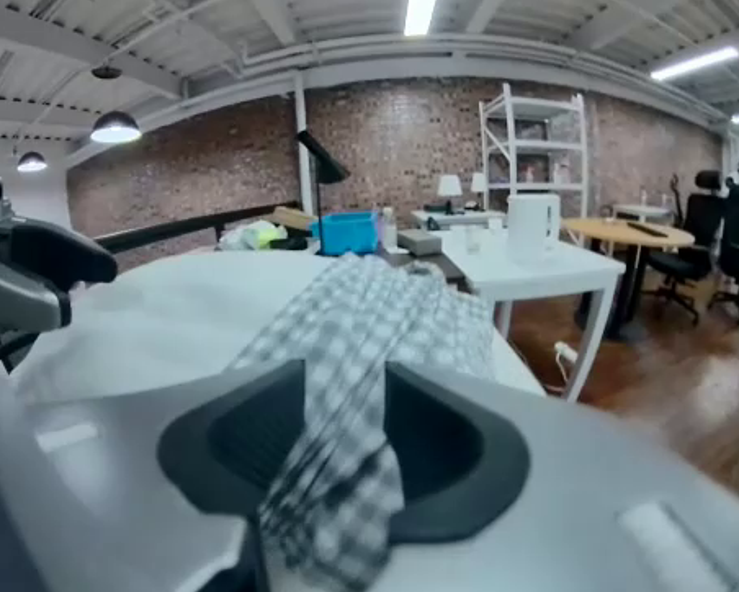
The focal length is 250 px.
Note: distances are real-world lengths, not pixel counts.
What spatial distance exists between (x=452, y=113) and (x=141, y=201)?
4885mm

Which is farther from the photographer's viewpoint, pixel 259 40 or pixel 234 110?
pixel 234 110

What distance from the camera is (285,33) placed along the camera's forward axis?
1.43m

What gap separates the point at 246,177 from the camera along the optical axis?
8.886 feet

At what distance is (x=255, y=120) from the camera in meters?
2.41

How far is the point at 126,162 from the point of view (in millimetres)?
2603

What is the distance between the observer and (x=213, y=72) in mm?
2123

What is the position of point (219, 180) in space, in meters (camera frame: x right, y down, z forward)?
(-2.038, -1.512, 2.733)

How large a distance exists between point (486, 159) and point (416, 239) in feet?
7.43

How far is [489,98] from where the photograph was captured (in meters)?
2.23

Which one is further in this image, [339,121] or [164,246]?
[164,246]

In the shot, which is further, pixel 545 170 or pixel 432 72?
pixel 545 170

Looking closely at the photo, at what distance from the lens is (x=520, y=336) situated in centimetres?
169.2

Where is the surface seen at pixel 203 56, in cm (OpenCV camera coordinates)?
(-200.8, -285.3, 170.3)

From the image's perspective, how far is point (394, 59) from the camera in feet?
6.78

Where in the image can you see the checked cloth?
[353,311]

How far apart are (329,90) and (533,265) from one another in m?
2.94

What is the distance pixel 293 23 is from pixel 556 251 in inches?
116.57
